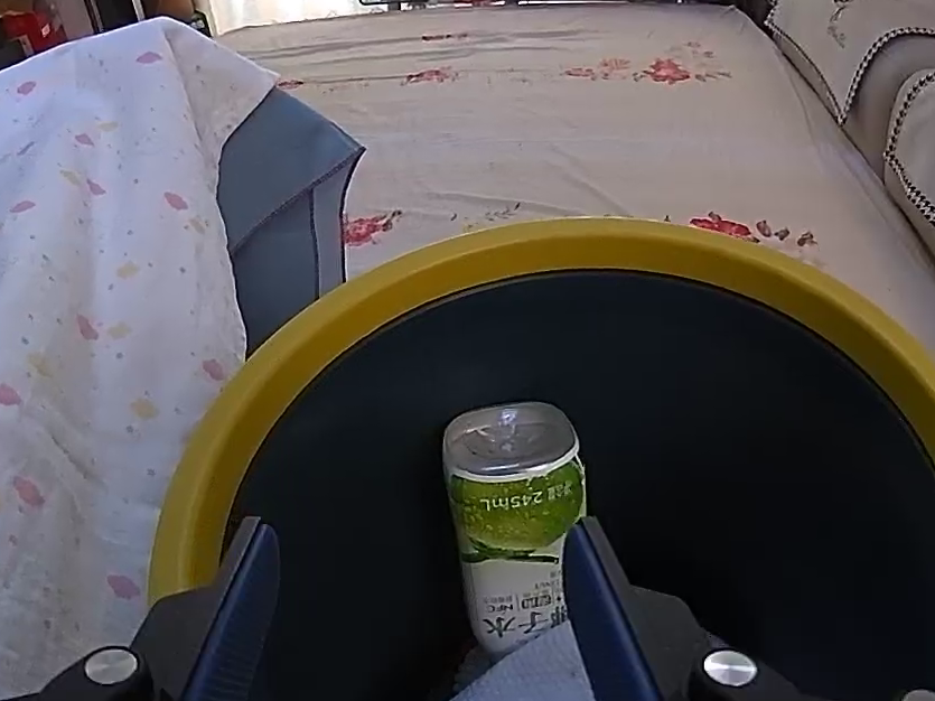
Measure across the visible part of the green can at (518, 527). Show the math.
Actual size ≈ 4.7 cm
Opposite edges: (456, 538), (584, 516)
Apparent size = sqrt((584 - 456)^2 + (538 - 516)^2) = 130 px
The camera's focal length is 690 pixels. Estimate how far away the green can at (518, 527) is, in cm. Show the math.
Depth = focal length * actual size / apparent size = 690 * 4.7 / 130 = 24.9 cm
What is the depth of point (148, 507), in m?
0.19
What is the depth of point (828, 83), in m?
1.18
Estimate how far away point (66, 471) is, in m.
0.17
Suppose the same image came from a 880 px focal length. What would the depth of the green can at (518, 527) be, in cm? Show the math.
Depth = focal length * actual size / apparent size = 880 * 4.7 / 130 = 31.8 cm
